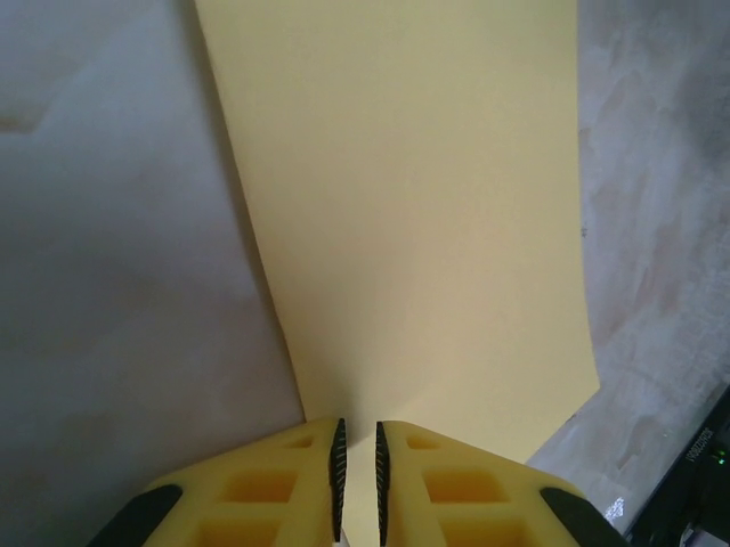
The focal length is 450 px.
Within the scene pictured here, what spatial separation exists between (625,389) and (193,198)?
0.215 metres

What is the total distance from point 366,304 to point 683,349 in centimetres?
25.1

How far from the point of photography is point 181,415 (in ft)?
0.235

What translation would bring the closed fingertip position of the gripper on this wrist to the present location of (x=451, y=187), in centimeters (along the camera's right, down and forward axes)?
(2.0, -5.4, 0.5)

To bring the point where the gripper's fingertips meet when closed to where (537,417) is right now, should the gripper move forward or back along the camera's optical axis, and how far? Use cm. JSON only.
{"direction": "forward", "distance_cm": 5.7}

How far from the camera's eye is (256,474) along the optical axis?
0.071 metres

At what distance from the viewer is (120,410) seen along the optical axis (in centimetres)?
6.6

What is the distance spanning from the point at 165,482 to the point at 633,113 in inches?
6.56

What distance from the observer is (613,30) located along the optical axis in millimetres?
126

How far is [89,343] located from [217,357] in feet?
0.062

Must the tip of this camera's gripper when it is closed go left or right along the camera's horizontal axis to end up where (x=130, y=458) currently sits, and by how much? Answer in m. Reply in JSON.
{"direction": "left", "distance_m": 0.036}

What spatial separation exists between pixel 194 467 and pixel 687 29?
0.203 metres

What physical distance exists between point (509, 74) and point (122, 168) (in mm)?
85

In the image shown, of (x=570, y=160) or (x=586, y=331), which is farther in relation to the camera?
(x=586, y=331)

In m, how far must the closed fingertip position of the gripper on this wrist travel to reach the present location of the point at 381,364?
0.016

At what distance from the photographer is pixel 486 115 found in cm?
10.1

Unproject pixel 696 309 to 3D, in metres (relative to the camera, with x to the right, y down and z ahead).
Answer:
(0.193, 0.018, 0.253)

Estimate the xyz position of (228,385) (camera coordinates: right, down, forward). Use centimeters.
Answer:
(-2.2, 1.8, 7.6)

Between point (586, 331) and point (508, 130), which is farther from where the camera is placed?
point (586, 331)

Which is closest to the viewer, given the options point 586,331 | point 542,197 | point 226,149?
point 226,149

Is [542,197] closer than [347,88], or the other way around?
[347,88]

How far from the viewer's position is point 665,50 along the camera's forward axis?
5.91 inches

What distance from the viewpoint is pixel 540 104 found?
112 millimetres

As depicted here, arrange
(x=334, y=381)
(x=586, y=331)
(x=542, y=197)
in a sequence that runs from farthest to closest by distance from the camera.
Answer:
(x=586, y=331) → (x=542, y=197) → (x=334, y=381)

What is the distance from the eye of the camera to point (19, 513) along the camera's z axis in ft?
0.198

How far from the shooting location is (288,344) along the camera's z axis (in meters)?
0.081

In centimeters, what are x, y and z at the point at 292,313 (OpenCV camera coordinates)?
(-1.2, 0.7, 8.0)
